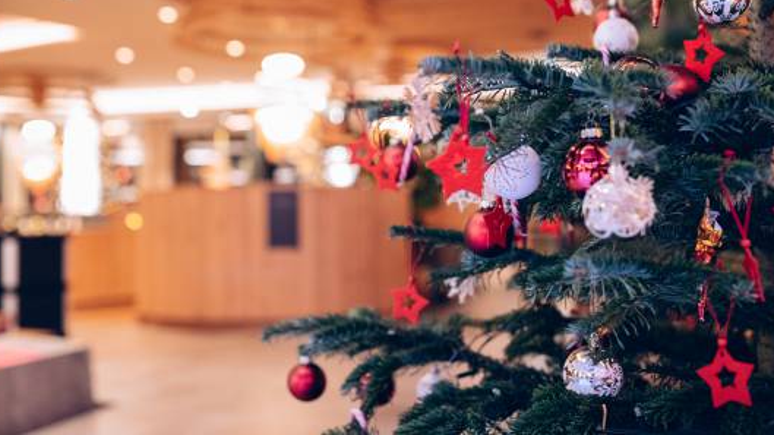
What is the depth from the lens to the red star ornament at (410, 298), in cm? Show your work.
Opposite edges: (410, 279), (410, 323)
True span parallel to the image plane ≈ 8.2 cm
Apparent span = 323 − 279 = 44 px
Focal length ≈ 860 px
Distance = focal length × true span / apparent span = 860 × 8.2 / 44 = 160.3 cm
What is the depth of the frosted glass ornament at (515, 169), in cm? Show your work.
Opposite edges: (484, 174), (541, 174)
True span parallel to the image plane ≈ 8.1 cm
Apparent span = 541 − 484 = 57 px
Distance = focal length × true span / apparent span = 860 × 8.1 / 57 = 122.2 cm
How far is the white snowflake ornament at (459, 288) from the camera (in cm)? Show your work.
Opposite edges: (444, 283), (479, 283)
True span parallel to the image plane ≈ 6.3 cm
Apparent span = 479 − 444 = 35 px
Distance = focal length × true span / apparent span = 860 × 6.3 / 35 = 154.8 cm
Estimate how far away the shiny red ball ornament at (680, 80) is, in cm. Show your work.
Opposite edges: (666, 85), (700, 85)
True span parallel to the image plane ≈ 4.7 cm
Apparent span = 700 − 666 = 34 px
Distance = focal length × true span / apparent span = 860 × 4.7 / 34 = 118.9 cm
